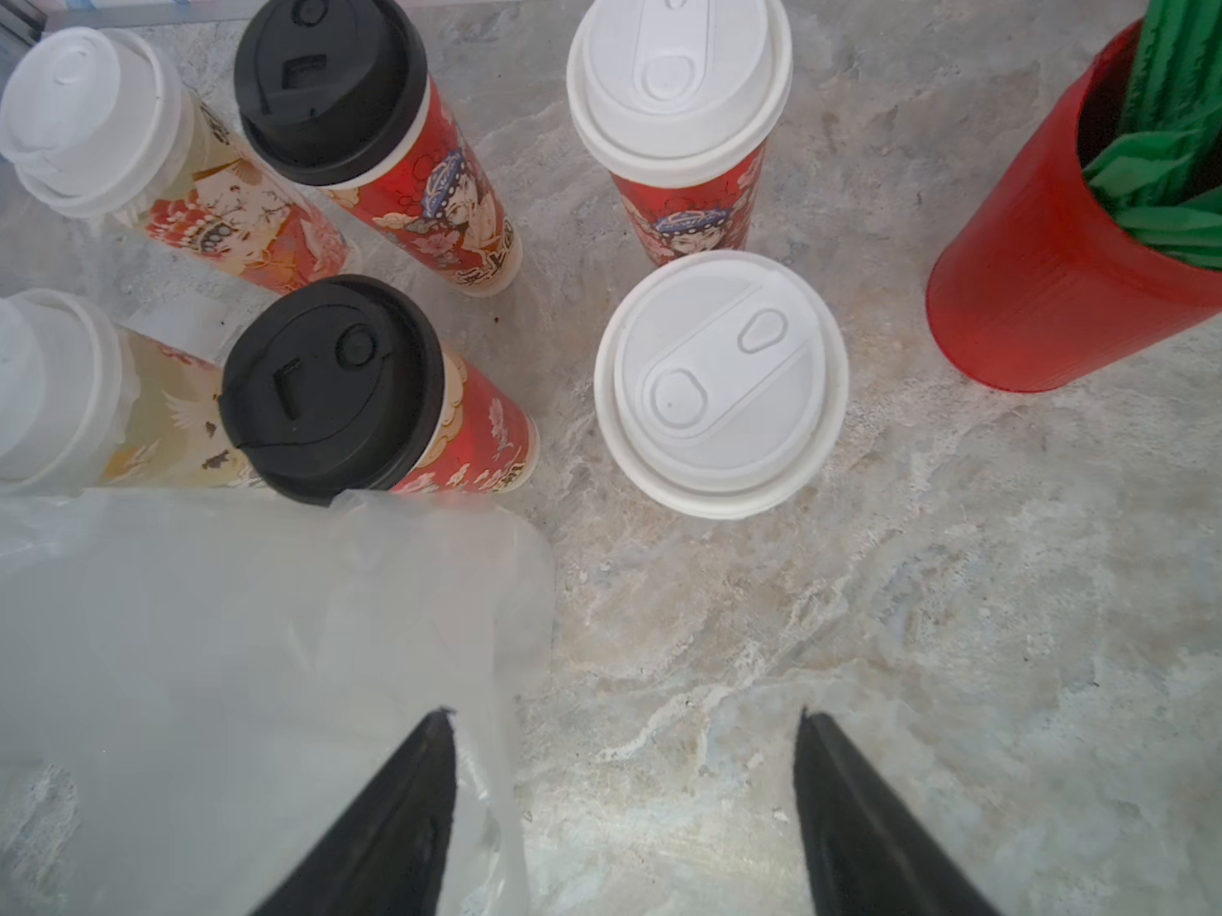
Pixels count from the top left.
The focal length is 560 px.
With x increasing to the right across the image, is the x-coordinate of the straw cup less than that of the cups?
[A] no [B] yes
[A]
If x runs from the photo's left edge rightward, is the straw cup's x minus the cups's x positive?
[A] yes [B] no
[A]
